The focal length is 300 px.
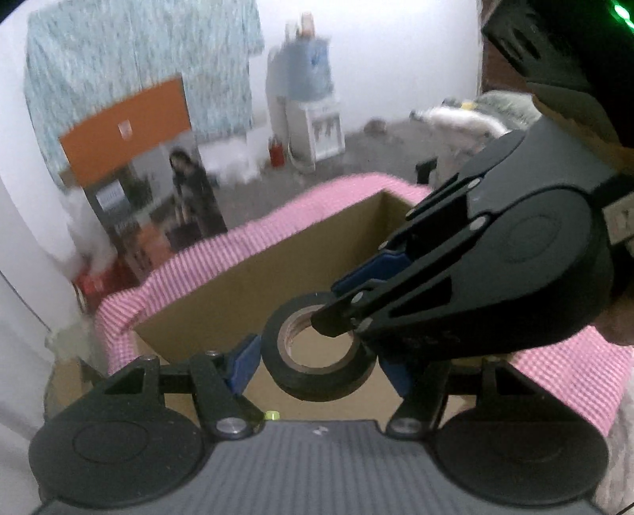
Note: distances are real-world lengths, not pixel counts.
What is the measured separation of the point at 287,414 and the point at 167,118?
38.87 inches

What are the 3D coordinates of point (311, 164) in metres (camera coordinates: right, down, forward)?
(-0.057, -0.628, 1.692)

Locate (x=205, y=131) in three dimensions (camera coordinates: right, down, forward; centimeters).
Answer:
(-67.5, -80.9, 150.3)

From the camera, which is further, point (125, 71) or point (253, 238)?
point (125, 71)

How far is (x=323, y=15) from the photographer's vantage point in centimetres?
132.9

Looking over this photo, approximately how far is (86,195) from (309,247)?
0.916 m

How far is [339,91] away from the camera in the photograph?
5.702 feet

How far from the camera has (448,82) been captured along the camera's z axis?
206.3 cm

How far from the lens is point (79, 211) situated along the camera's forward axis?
1.109 meters

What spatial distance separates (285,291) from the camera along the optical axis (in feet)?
1.069

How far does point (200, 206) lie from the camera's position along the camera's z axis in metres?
1.095

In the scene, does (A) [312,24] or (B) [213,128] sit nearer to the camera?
(A) [312,24]

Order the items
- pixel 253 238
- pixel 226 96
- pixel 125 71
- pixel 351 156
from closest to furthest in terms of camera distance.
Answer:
pixel 253 238 → pixel 125 71 → pixel 226 96 → pixel 351 156

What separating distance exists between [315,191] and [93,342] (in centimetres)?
109.1

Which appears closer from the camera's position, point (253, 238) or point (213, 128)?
point (253, 238)

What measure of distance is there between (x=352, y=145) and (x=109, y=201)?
59.51 inches

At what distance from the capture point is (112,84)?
1033 mm

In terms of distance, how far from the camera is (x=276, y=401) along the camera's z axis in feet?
0.906

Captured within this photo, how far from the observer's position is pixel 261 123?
1655 millimetres

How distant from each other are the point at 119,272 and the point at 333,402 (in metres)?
1.184

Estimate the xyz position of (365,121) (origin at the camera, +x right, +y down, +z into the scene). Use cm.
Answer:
(32.9, -109.8, 197.7)

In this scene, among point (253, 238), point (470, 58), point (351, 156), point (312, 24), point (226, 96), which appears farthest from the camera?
point (470, 58)

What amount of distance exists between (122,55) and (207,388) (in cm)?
176.2
